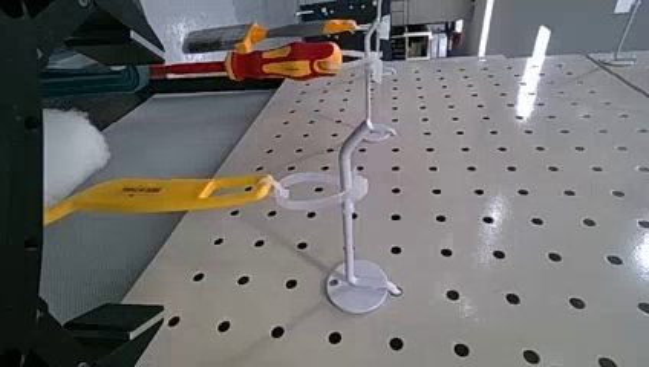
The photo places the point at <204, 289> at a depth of 19.0 cm.
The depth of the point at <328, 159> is 28.8 cm.
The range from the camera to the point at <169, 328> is 17.2 cm.
